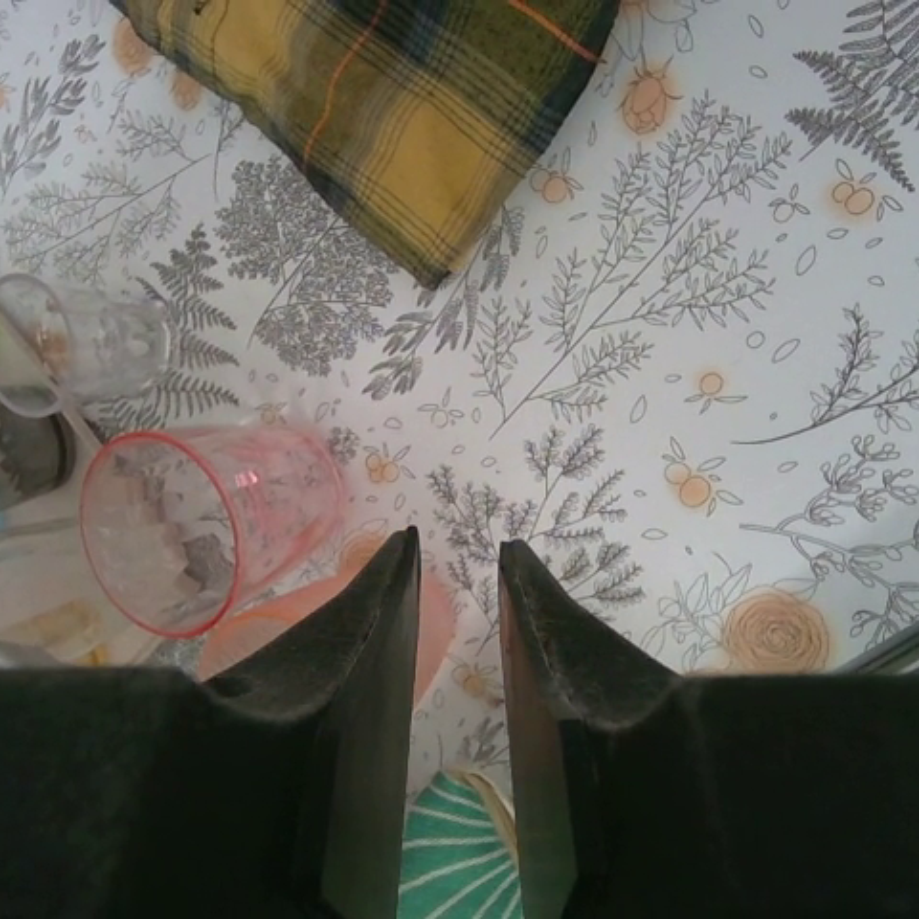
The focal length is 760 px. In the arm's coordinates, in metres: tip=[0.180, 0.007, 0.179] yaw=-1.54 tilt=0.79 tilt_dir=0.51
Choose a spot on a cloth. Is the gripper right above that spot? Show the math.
Cloth: at (414, 106)
Going straight down, the gripper lands at: (642, 433)
Error right in the picture ≈ -0.087 m
Error up in the picture ≈ 0.125 m
Picture right, in the arm's axes = (cos(yaw), sin(yaw)) = (cos(-1.54), sin(-1.54)) = (0.031, -1.000)
Picture up, in the arm's axes = (-sin(yaw), cos(yaw)) = (1.000, 0.031)
Move = error right × picture right + error up × picture up = -0.087 × (0.031, -1.000) + 0.125 × (1.000, 0.031) = (0.122, 0.091) m
Target = tip + move = (0.180, 0.007) + (0.122, 0.091) = (0.302, 0.098) m
Length of the move = √(0.122² + 0.091²) = 0.152 m
Lined up (within 0.02 m)? 0.152 ≥ 0.02, so no
